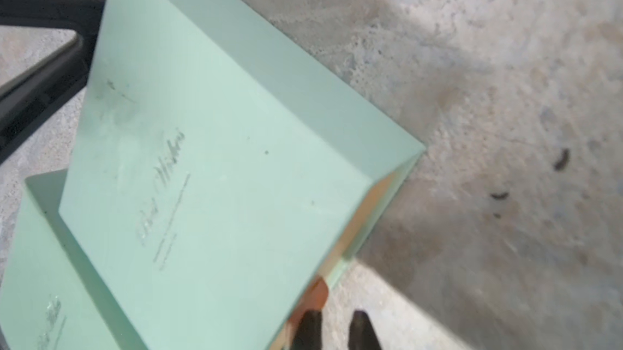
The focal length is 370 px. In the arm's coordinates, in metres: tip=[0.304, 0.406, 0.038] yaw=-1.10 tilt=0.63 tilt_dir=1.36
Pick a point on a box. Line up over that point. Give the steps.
Box: pixel (239, 169)
Where the gripper would land: (373, 295)
Gap right in the picture ≈ -0.018 m
Gap up in the picture ≈ 0.041 m
Picture right, in the arm's axes = (cos(yaw), sin(yaw)) = (cos(-1.10), sin(-1.10)) = (0.454, -0.891)
Picture up, in the arm's axes = (-sin(yaw), cos(yaw)) = (0.891, 0.454)
Move = gap right × picture right + gap up × picture up = -0.018 × (0.454, -0.891) + 0.041 × (0.891, 0.454) = (0.028, 0.035) m
New position = tip + move = (0.304, 0.406) + (0.028, 0.035) = (0.332, 0.441) m
Distance to move = √(0.028² + 0.035²) = 0.045 m
Lined up before moving (within 0.02 m)? 0.045 ≥ 0.02, so no
